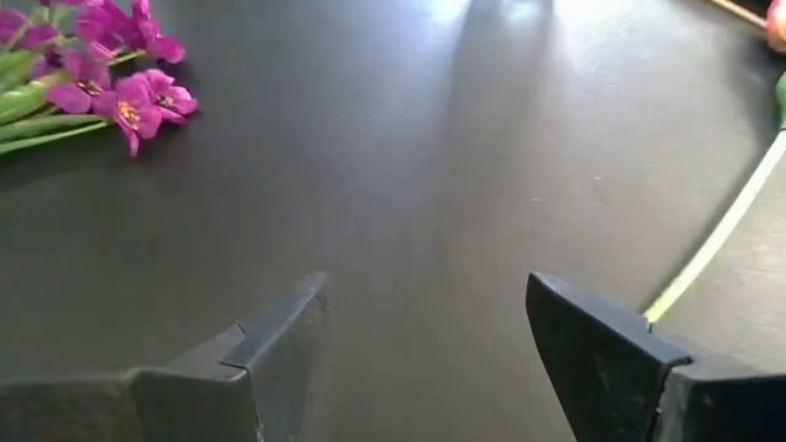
(1) left or right to line up w/ the green stem at <12, 146>?
Solution: left
(2) For the green stem at <12, 146>, give the up-or-down offset from the gripper's boresight in the wrist image. A rough figure will do.
Solution: up 22 millimetres
(3) Based on this wrist cam shot, is the green leaf at <37, 124> left of where the TCP is now? Reply YES or NO.
Solution: YES
(4) Up-down offset from the TCP line to the green leaf at <37, 124>, per the wrist camera? A rough figure will do.
Solution: up 32 millimetres
